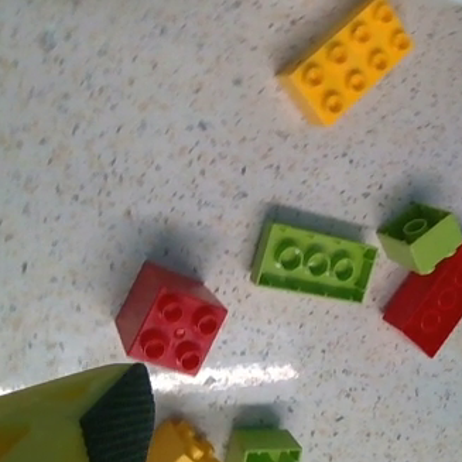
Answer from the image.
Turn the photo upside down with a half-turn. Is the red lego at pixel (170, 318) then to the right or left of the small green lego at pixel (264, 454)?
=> right
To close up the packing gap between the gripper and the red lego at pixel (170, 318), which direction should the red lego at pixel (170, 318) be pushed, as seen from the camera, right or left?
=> right
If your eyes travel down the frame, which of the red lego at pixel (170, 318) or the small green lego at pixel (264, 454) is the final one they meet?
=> the small green lego
